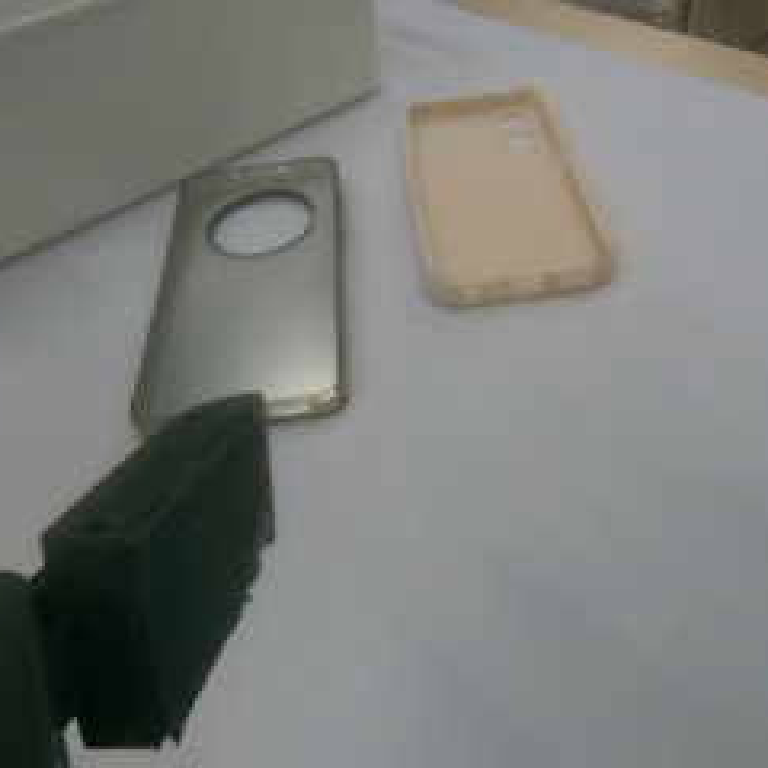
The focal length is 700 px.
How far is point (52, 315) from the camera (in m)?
0.305
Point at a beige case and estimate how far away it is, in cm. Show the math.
Pixel: (513, 241)
Edge pixels: (413, 209), (583, 184)
Size in the image = √((583 − 413)² + (209 − 184)²) = 172 px
Real size ≈ 8.4 cm
Distance from the camera = focal length × real size / size in the image = 700 × 8.4 / 172 = 34.2 cm
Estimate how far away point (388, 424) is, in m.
0.252
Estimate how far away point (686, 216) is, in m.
0.323
